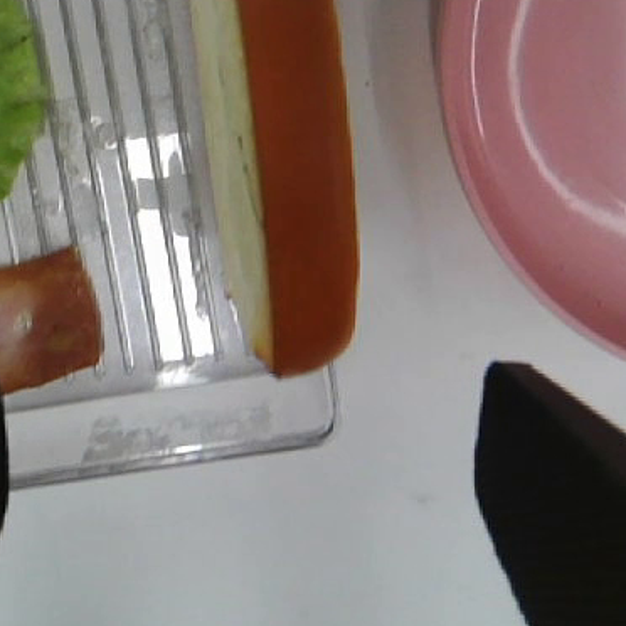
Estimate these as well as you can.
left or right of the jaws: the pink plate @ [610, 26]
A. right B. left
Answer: A
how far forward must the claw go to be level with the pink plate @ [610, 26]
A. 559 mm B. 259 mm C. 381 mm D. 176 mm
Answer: D
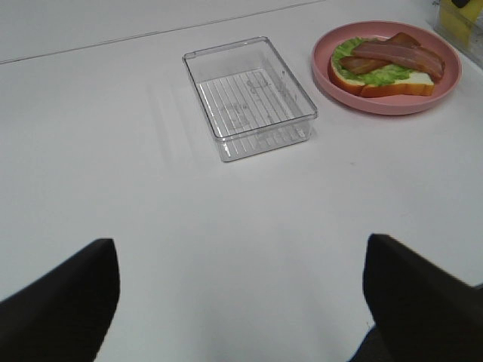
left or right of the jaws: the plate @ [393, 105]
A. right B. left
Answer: A
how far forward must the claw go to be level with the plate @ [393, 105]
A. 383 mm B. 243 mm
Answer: A
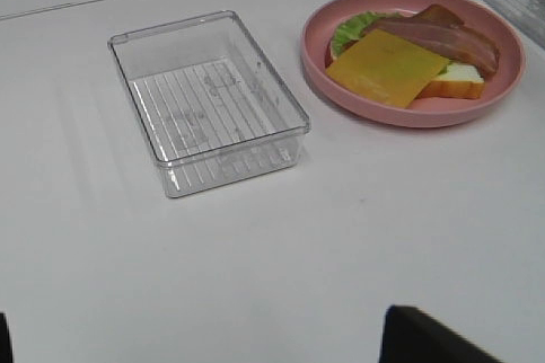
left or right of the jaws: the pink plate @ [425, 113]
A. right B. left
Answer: A
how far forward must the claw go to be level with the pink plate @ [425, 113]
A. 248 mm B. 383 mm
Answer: B
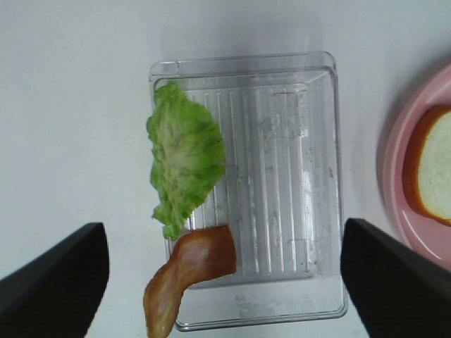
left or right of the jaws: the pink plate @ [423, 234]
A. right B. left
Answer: A
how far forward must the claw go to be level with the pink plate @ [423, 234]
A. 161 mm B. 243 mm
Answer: A
